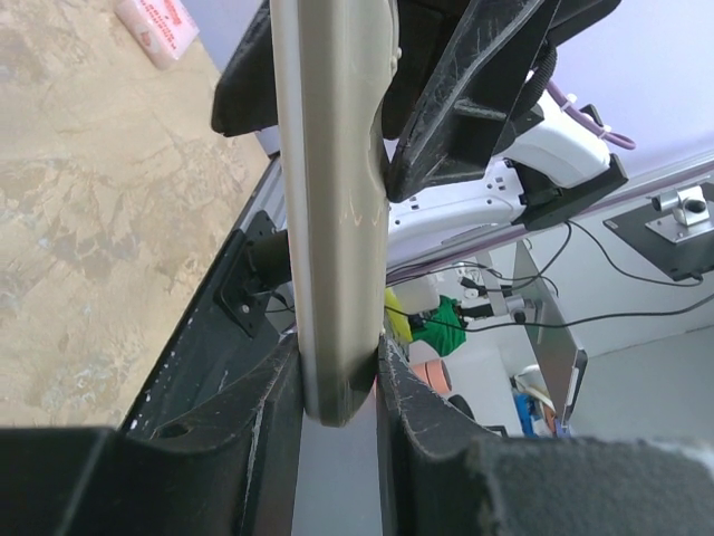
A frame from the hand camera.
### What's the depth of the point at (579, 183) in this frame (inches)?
Looks like 17.9 inches.

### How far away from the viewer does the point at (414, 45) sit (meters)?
Looks like 0.165 meters.

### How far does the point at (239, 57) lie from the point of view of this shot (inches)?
Its depth is about 4.6 inches.

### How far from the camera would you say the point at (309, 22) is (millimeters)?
That's 82 millimeters.

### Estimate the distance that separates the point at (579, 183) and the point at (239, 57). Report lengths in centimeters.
Around 42.8 centimeters, point to point.

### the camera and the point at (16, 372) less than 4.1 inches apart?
nope

